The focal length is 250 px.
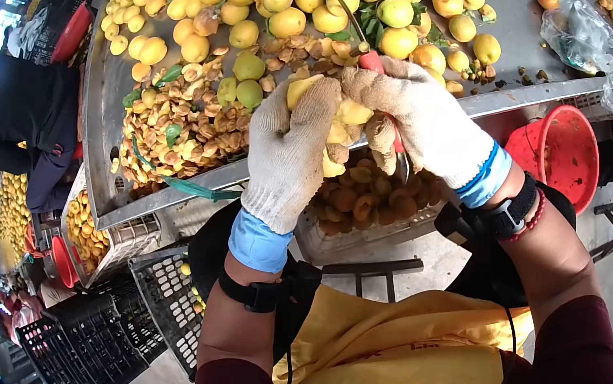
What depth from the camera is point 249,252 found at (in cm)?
21.6

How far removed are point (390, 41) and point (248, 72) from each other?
0.655 feet

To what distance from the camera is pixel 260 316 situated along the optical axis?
24.2 cm

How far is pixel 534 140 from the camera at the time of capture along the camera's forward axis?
1.414 ft

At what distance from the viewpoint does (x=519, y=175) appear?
0.159m

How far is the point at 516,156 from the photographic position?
0.533 metres

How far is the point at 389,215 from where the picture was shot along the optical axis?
552 mm

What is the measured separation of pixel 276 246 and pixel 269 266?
24mm

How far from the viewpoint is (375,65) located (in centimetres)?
18.2

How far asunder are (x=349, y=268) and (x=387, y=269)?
0.124 m

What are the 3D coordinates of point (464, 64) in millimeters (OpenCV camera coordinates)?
(216, -177, 262)

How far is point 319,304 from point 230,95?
0.334 metres

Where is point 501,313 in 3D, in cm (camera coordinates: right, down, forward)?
(25.7, 17.0, 23.0)

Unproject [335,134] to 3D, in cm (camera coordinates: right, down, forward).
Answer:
(2.3, -4.7, 19.9)

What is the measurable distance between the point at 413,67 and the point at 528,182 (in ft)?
0.496

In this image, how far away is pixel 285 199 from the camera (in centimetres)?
19.9

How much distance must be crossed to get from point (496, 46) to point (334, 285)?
2.544 feet

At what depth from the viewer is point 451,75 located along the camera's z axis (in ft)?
0.969
